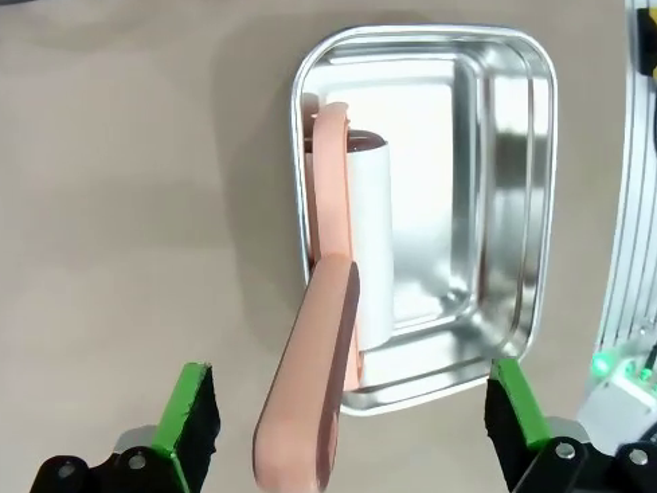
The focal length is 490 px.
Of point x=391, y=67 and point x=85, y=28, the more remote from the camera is point x=391, y=67.
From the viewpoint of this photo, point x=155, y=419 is 27.6 centimetres away.
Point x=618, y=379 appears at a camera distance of 57.2 centimetres.
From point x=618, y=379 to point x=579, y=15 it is 51.7 centimetres.
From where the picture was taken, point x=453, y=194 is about 27.4 centimetres away.
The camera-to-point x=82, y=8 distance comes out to 19.1 centimetres.
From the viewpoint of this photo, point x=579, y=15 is 25.5 centimetres away.
